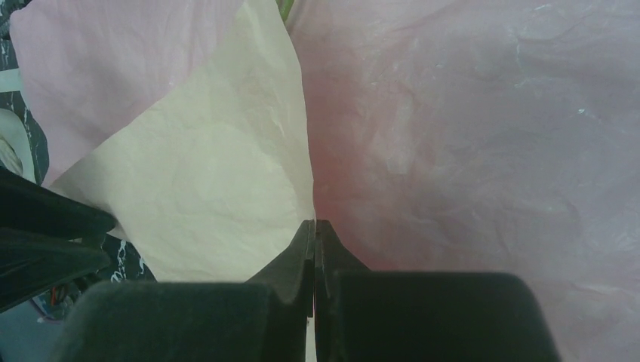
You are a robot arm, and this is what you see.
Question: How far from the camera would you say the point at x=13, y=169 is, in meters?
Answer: Roughly 0.438 m.

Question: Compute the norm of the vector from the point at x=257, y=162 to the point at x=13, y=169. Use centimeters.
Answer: approx 45.5 cm

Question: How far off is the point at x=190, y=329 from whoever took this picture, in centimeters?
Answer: Roughly 3.1 cm.

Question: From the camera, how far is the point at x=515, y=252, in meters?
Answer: It's about 0.135 m away.

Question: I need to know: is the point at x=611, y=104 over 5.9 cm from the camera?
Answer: yes

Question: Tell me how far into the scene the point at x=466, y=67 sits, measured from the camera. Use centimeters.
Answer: The point at x=466, y=67 sits about 13.4 cm away.

